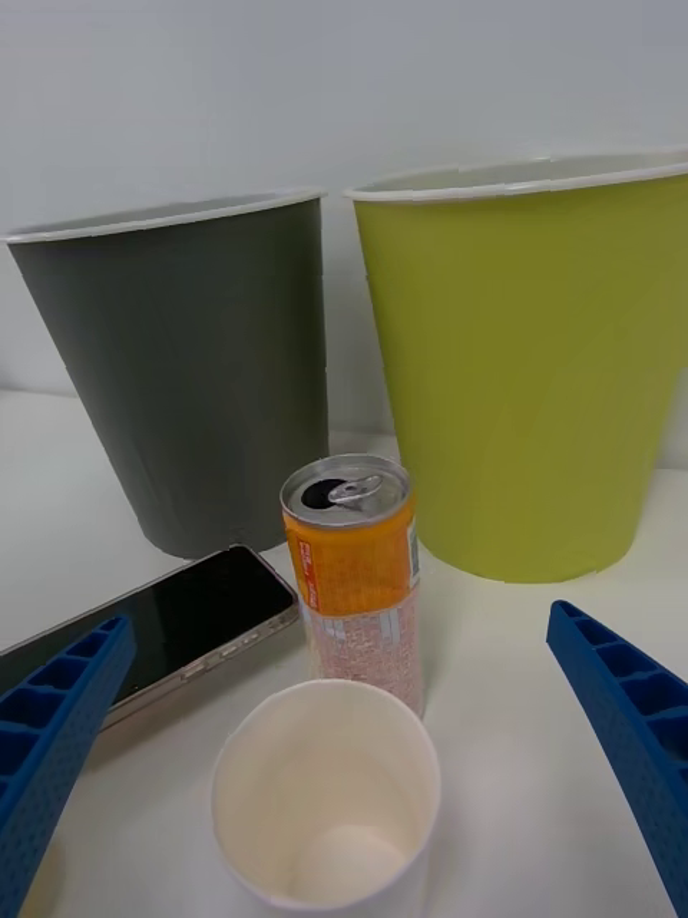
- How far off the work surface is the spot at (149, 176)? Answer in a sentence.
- The spot at (149, 176) is 25 cm above the work surface.
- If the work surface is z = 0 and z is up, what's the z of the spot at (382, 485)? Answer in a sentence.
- Measured up from the work surface, the spot at (382, 485) is at 13 cm.
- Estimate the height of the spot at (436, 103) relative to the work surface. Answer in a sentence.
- Measured up from the work surface, the spot at (436, 103) is at 27 cm.
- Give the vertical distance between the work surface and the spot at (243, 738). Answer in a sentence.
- Relative to the work surface, the height of the spot at (243, 738) is 8 cm.
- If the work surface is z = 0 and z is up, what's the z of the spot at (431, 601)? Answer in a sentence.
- Relative to the work surface, the height of the spot at (431, 601) is 0 cm.
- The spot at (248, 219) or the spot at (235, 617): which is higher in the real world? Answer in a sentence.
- Of the spot at (248, 219) and the spot at (235, 617), the spot at (248, 219) is higher.
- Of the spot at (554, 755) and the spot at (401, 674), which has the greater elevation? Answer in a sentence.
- The one that's higher is the spot at (401, 674).
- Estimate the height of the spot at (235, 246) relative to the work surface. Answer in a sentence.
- The spot at (235, 246) is 21 cm above the work surface.
